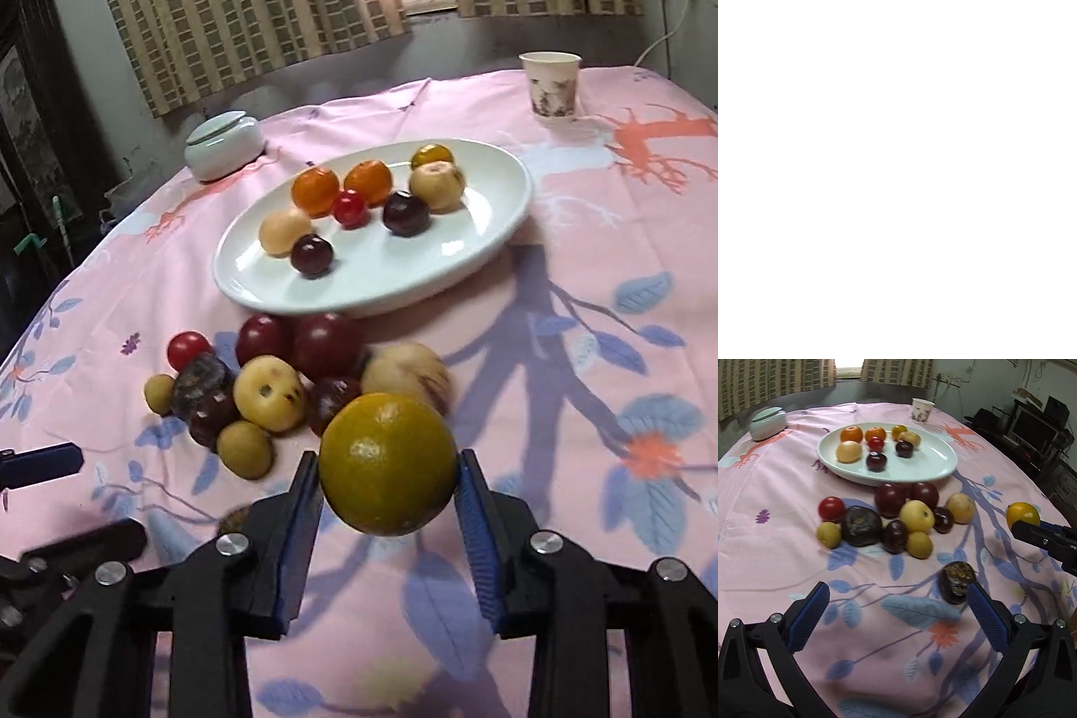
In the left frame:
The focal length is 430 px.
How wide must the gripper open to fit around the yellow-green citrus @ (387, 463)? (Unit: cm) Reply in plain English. About 3.7 cm, judging by the image.
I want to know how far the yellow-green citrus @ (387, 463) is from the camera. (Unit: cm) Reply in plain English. Close to 10.4 cm.
